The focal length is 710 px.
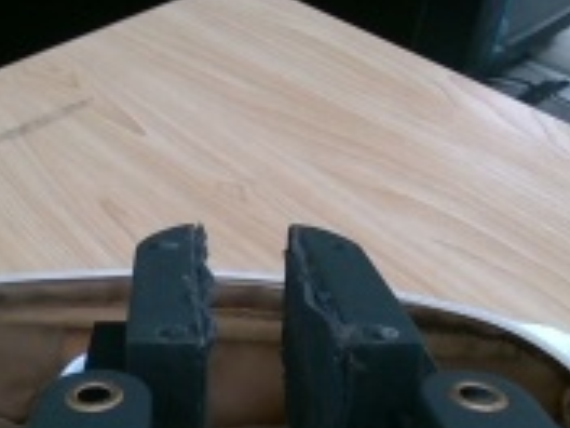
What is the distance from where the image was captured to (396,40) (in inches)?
55.87

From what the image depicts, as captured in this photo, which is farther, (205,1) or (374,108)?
(205,1)

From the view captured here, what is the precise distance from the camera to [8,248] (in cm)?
33.2

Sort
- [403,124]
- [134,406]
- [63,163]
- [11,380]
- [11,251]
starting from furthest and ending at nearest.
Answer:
[403,124] > [63,163] > [11,251] > [11,380] > [134,406]

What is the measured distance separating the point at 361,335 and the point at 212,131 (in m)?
0.347

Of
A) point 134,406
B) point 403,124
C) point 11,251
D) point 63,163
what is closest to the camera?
point 134,406

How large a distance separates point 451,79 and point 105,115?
221 mm

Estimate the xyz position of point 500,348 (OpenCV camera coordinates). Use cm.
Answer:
(5.4, 3.4, 18.6)

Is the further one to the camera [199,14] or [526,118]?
[199,14]

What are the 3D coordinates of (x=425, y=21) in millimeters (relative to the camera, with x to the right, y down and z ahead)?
(263, -369, 1417)

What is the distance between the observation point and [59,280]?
17.6cm

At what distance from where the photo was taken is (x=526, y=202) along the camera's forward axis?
1.261 ft

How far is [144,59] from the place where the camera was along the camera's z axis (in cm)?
47.1

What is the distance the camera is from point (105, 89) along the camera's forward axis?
0.444m

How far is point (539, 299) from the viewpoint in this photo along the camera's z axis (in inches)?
13.11

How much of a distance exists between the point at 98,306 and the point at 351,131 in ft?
0.881

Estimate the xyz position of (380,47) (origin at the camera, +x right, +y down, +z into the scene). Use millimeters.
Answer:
(63, -114, 500)

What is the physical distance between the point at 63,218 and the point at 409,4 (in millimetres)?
1146

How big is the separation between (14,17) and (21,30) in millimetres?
26

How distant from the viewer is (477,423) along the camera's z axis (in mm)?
68

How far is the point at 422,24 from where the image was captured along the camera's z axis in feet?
4.642

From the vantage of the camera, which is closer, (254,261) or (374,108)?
(254,261)

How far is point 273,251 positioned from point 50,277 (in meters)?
0.176
